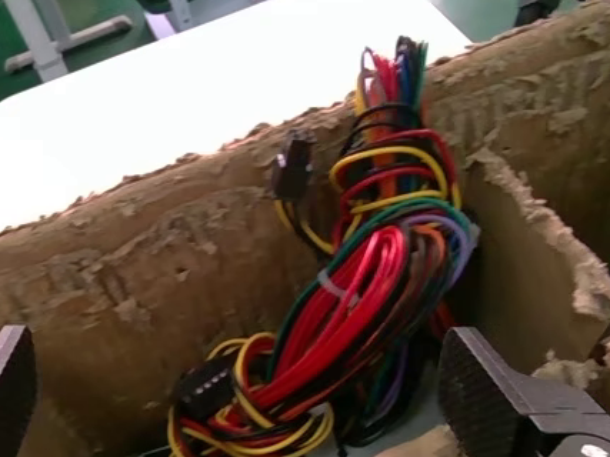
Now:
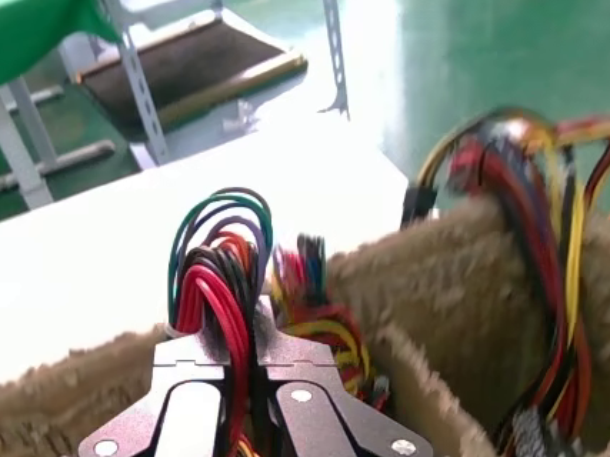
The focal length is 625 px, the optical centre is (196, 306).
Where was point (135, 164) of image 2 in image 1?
[153, 37]
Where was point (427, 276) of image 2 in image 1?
[548, 87]
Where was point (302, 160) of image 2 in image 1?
[346, 16]
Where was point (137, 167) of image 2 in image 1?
[156, 38]
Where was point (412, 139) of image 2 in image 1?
[454, 9]
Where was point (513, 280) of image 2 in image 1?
out of view
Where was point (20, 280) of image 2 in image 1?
[43, 152]
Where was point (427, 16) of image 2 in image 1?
out of view
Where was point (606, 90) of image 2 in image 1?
out of view
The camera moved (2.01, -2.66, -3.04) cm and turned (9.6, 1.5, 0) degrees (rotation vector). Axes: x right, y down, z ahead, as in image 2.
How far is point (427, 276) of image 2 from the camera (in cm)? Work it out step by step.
Same point in image 1: (548, 87)
Lens distortion: small
Without the rotation = (548, 87) rotated by (-9.6, -1.5, 0) degrees = (513, 201)
Parallax in x = 513 - 427 = 86 px
Pixels from centre = 513 - 196 = 317 px
Depth = (focal length * move right - pixels from centre * move ahead) / parallax = (625 * 2.01 - 317 * (-3.04)) / 86 = (1256.25 - (-963.68)) / 86 = 2219.93 / 86 = 25.8 cm
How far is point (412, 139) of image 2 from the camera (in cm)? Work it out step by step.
Same point in image 1: (454, 9)
Lens distortion: small
Without the rotation = (454, 9) rotated by (-9.6, -1.5, 0) degrees = (420, 131)
Parallax in x = 420 - 412 = 8 px, too small to triangulate
Depth by eye ~ 219.5 cm
